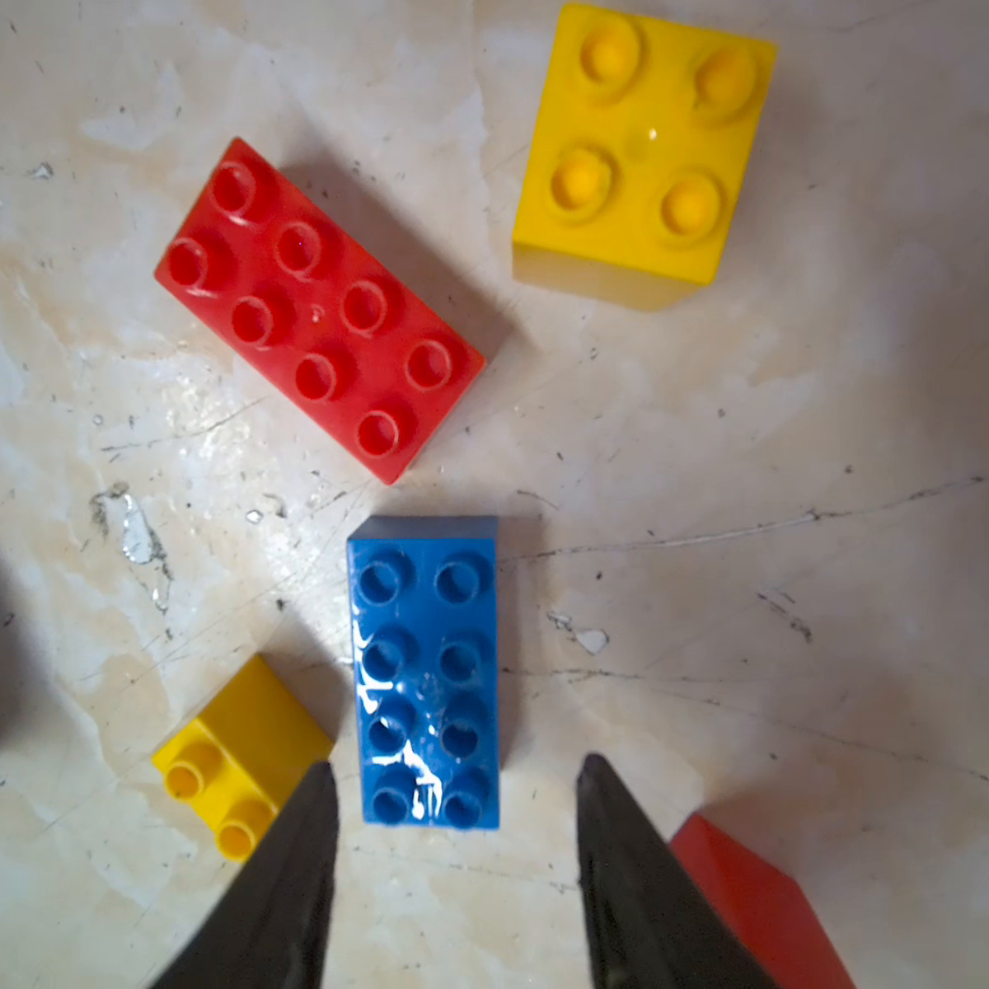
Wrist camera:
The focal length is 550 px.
What's the camera's distance to the blue oblong brick? Tell me briefly.
Answer: The blue oblong brick lies at roughly 12.0 cm from the camera.
How far apart sideways are the gripper tips and the blue oblong brick, and in what direction? Tell me briefly.
Answer: Taken left-right from the claw, the blue oblong brick is located 0.5 cm left.
